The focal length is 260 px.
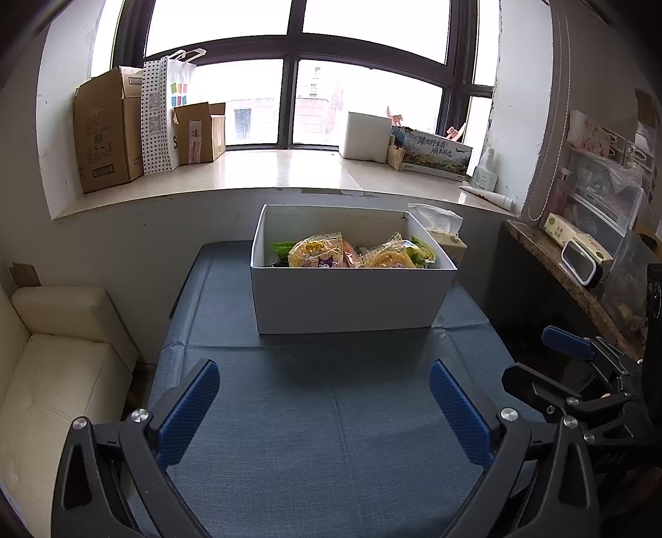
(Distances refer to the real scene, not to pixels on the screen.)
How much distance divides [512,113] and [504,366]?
834 mm

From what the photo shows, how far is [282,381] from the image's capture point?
1.019ft

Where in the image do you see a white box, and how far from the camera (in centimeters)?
(348, 298), 34.1 centimeters

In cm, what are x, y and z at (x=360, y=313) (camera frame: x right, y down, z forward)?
(4.9, 3.8, 36.4)

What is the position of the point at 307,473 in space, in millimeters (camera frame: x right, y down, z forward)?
(-21, 201, 221)

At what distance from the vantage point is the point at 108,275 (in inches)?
21.39

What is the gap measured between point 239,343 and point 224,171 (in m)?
0.50

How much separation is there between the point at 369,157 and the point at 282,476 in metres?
0.94

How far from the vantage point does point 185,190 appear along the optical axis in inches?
18.79

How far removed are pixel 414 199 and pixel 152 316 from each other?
0.83 meters

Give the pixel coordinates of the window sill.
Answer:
(265, 173)

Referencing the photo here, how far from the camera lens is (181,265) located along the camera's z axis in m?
0.58

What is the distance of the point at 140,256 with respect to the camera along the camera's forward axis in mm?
537

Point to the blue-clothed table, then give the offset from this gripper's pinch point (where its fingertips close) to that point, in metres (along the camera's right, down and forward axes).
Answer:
[331, 434], offset (0.005, 0.136, 0.130)

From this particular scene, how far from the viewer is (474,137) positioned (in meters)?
0.81

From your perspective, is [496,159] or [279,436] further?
[496,159]

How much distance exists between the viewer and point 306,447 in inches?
9.64

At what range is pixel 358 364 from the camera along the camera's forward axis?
0.34 m

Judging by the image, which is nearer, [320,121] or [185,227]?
[185,227]

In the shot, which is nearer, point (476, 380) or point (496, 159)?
point (476, 380)
